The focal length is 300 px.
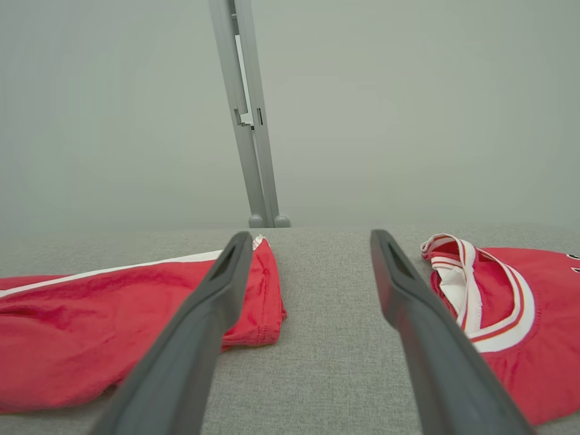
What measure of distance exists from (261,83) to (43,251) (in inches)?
19.23

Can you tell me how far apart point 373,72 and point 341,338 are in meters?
0.515

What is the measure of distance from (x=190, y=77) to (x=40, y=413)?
0.615 m

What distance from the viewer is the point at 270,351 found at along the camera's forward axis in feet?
0.821

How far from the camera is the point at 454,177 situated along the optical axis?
64.7cm

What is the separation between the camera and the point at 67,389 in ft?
0.692

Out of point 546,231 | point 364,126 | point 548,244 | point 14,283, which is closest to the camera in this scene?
point 14,283

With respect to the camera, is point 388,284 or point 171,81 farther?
point 171,81

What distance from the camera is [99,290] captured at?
0.308m

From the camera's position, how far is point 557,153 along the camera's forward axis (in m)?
0.591

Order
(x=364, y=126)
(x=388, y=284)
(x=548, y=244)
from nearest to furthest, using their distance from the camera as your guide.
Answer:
(x=388, y=284)
(x=548, y=244)
(x=364, y=126)

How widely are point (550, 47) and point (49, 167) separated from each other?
1175 mm

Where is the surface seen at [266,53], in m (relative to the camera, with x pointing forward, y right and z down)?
(0.588, -0.048, -0.326)

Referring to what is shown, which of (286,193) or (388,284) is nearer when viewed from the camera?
(388,284)

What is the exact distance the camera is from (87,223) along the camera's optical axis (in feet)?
2.865

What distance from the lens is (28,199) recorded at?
86.3cm

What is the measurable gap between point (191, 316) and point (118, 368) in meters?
0.204

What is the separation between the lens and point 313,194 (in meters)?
0.719

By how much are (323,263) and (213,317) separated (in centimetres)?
28.5

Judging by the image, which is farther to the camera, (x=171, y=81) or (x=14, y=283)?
(x=171, y=81)

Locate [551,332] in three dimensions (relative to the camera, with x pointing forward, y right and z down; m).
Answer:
(0.217, 0.202, 0.089)

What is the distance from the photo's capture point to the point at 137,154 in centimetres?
74.7

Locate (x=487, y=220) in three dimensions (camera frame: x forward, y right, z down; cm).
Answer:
(68.1, 46.4, 0.7)
